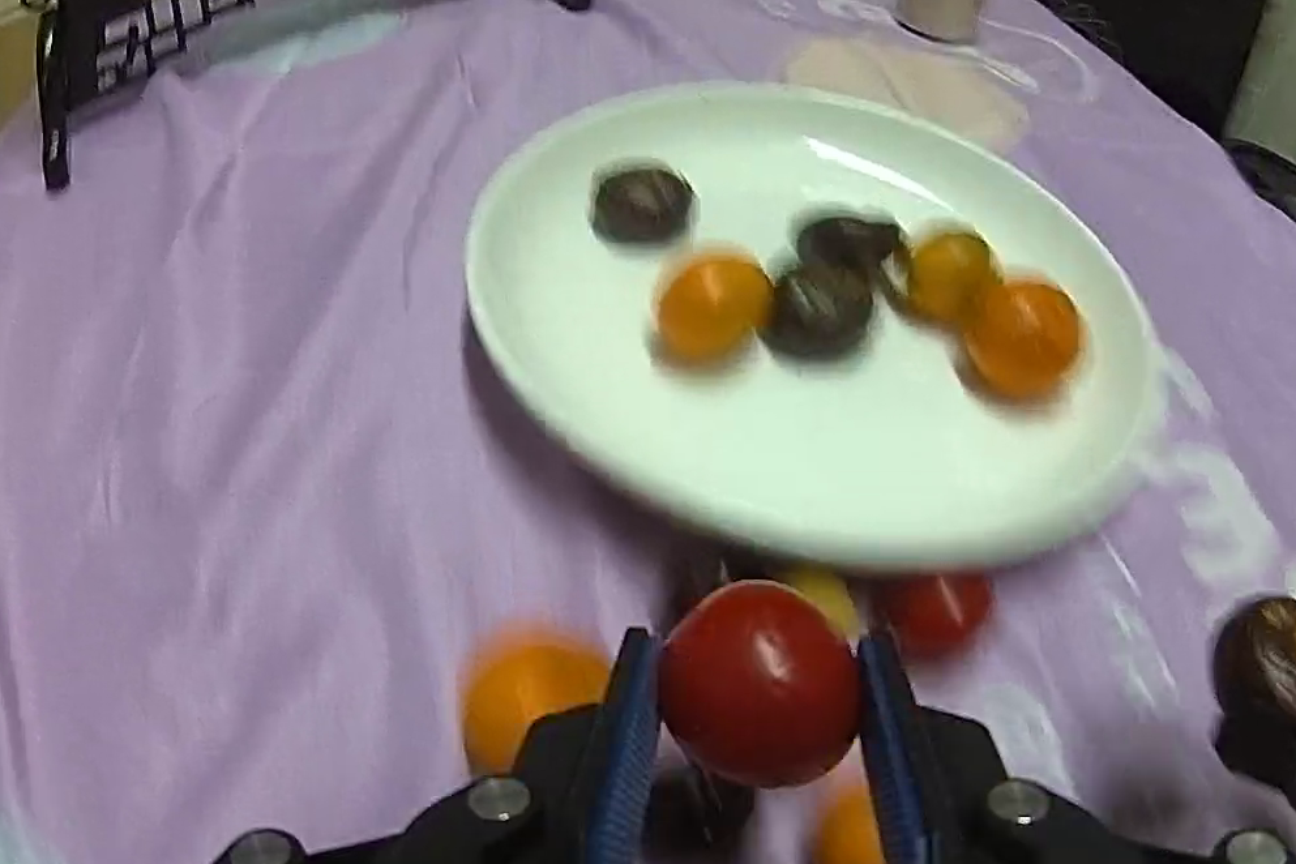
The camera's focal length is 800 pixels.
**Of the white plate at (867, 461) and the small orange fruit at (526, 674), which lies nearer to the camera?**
The small orange fruit is the nearer one.

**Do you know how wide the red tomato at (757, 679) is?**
That'd be about 2.8 cm.

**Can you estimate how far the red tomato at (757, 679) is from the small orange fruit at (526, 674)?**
I'd say 7.7 cm.

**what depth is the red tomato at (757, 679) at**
11.1 cm or so.

